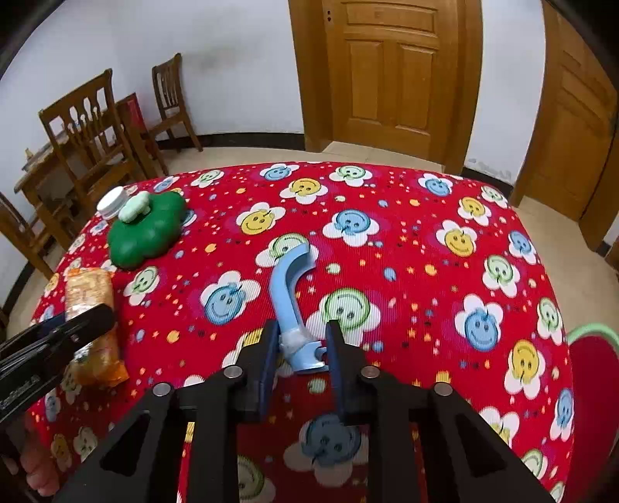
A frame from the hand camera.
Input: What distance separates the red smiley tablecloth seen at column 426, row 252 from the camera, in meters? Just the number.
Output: 0.154
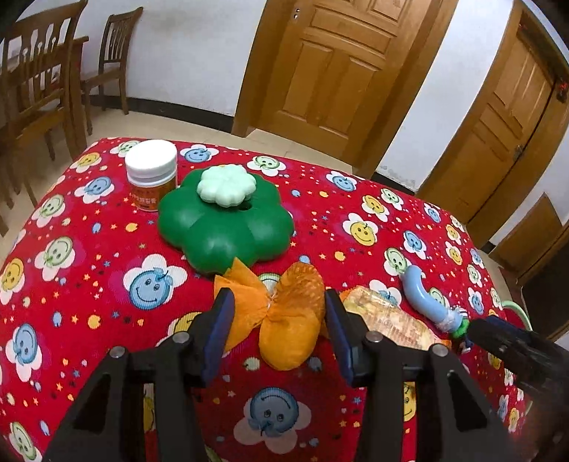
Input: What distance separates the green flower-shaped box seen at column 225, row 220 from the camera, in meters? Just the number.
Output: 0.136
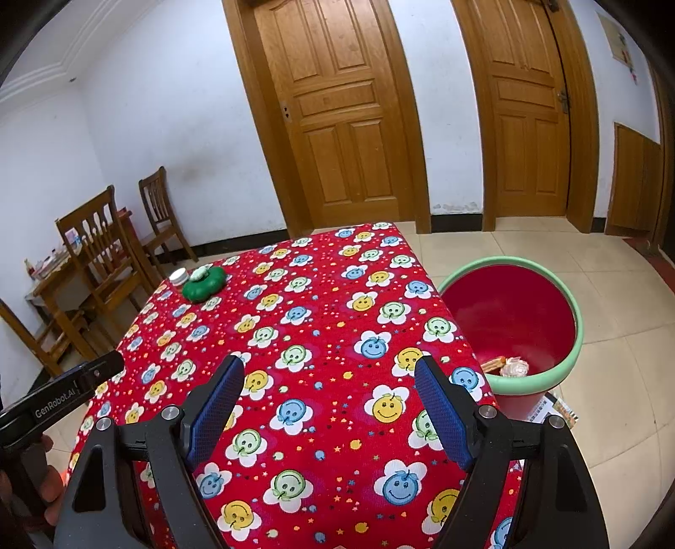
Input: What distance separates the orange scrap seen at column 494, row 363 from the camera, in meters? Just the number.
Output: 0.439
